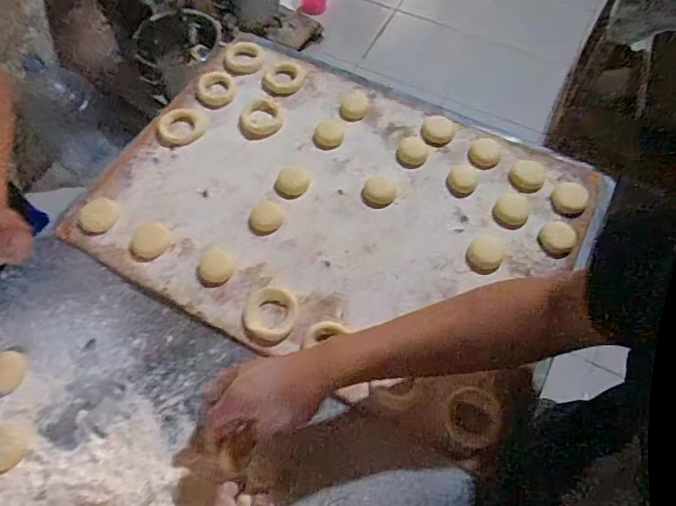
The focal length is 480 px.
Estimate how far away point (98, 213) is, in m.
0.623
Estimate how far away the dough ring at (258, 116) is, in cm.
69.8
